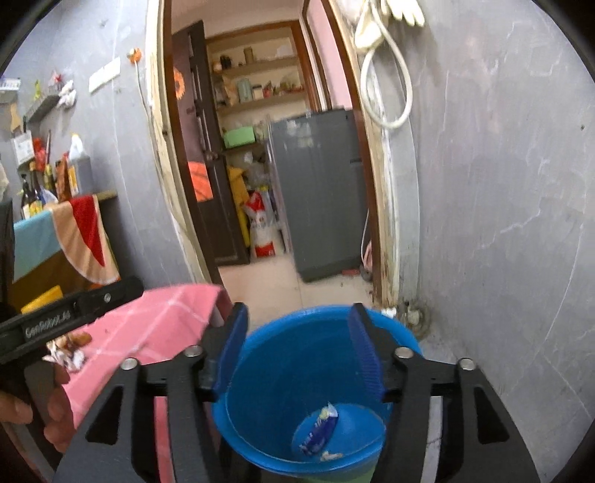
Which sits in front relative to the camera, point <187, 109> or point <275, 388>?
Point <275, 388>
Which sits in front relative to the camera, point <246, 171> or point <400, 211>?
Point <400, 211>
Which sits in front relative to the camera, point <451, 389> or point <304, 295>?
Point <451, 389>
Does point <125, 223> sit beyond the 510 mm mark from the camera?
Yes
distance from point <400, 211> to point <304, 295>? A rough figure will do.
648 mm
